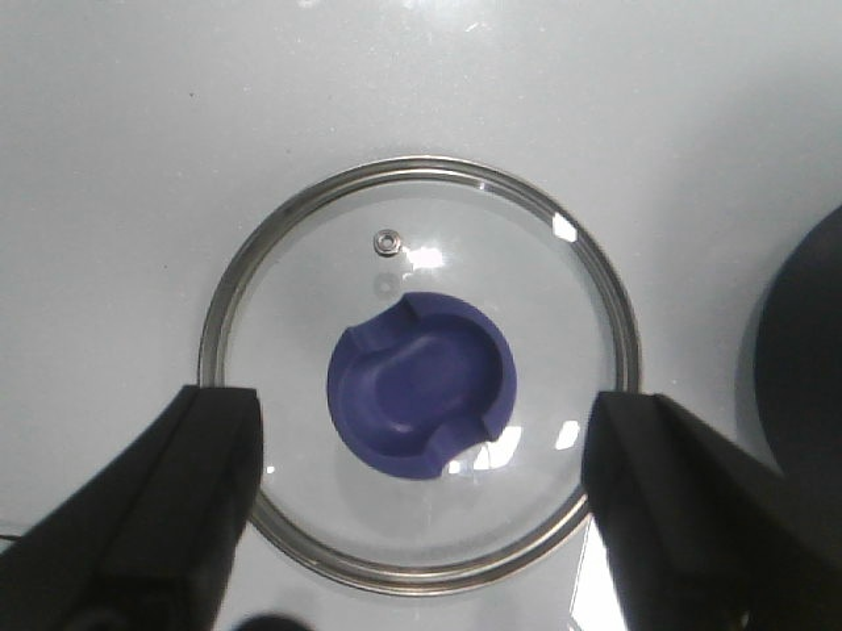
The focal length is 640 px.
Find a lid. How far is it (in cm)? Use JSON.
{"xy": [428, 325], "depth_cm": 21.3}
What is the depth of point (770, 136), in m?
0.268
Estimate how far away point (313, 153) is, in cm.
26.6
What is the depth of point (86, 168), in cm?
26.5
